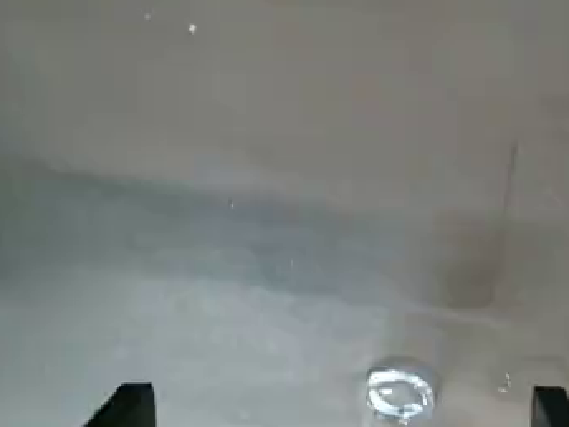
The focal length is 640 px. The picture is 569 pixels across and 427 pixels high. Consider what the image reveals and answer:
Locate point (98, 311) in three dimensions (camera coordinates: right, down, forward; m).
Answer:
(-0.068, 0.036, 0.252)

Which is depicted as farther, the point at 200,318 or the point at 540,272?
the point at 200,318

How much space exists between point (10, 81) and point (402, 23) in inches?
4.63

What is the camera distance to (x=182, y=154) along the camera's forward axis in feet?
0.658

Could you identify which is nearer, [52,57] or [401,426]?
[52,57]

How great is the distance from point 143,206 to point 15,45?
60 millimetres

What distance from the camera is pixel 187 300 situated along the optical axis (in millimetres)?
237

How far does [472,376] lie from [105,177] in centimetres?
14.3

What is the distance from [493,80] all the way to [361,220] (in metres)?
0.061

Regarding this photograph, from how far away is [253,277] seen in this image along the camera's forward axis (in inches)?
8.78

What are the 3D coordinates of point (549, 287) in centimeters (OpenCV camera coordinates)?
(8.4, 2.4, 19.5)

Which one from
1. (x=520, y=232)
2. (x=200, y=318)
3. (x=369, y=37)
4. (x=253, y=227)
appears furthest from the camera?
(x=200, y=318)

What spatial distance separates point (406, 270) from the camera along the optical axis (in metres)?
0.206

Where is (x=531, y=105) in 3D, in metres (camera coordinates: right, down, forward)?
(0.066, -0.029, 0.163)

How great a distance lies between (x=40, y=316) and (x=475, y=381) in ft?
0.543

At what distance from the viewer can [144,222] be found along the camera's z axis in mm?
221

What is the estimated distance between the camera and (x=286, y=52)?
0.566 feet

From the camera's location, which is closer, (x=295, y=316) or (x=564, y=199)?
(x=564, y=199)

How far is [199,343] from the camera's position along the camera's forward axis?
0.249 meters

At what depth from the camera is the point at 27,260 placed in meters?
0.245

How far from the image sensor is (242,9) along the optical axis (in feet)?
0.554

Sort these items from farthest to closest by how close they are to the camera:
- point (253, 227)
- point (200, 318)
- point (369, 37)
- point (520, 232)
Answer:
point (200, 318) → point (253, 227) → point (520, 232) → point (369, 37)

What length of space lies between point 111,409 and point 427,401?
0.141 metres
